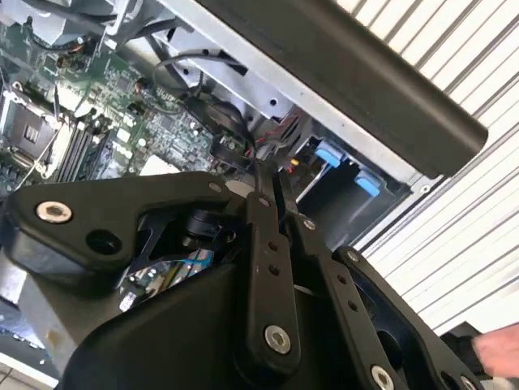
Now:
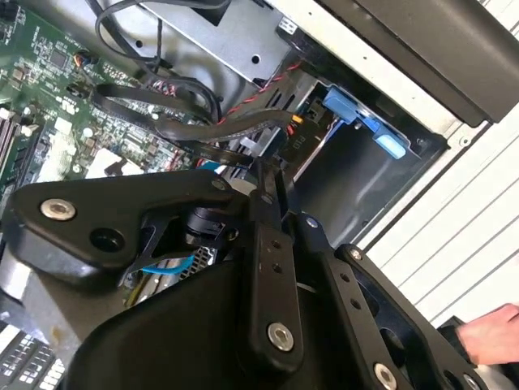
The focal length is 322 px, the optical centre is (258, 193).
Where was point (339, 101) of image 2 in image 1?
[327, 151]
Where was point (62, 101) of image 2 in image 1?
[123, 116]
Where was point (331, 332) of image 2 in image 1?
on the gripper
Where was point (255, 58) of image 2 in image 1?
[273, 101]
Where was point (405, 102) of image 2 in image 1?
[375, 158]
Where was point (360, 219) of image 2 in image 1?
[347, 238]
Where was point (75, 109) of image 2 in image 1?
[133, 123]
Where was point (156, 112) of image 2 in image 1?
[197, 128]
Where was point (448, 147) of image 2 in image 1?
[412, 192]
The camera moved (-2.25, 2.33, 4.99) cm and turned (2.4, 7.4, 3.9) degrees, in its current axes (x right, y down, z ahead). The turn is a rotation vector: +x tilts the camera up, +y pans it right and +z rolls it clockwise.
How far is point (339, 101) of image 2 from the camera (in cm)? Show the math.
Same point in image 1: (327, 151)
Lens distortion: small
Corrected for the turn = (327, 151) rotated by (-2.4, -7.4, -3.9) degrees = (282, 162)
Disparity in y = 162 − 101 = 61 px
Pixels from centre = 162 − 193 = -31 px
Depth = (focal length × move down − pixels from centre × move ahead) ÷ disparity = (322 × 2.33 − (-31) × 4.99) ÷ 61 = (750.26 − (-154.69)) ÷ 61 = 904.95 ÷ 61 = 14.8 cm
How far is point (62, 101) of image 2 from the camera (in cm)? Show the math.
Same point in image 1: (123, 116)
Lens distortion: small
Corrected for the turn = (123, 116) rotated by (-2.4, -7.4, -3.9) degrees = (68, 137)
Disparity in y = 137 − 101 = 36 px
Pixels from centre = 137 − 193 = -56 px
Depth = (focal length × move down − pixels from centre × move ahead) ÷ disparity = (322 × 2.33 − (-56) × 4.99) ÷ 36 = (750.26 − (-279.44)) ÷ 36 = 1029.7 ÷ 36 = 28.6 cm
